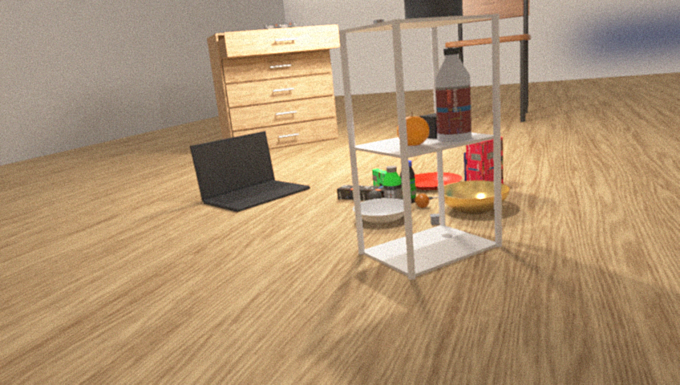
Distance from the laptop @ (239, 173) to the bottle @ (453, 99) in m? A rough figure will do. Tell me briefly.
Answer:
approx 0.98 metres
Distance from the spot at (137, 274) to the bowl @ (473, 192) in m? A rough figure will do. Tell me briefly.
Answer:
approx 0.89 metres
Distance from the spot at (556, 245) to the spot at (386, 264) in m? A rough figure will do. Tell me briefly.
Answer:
approx 0.36 metres
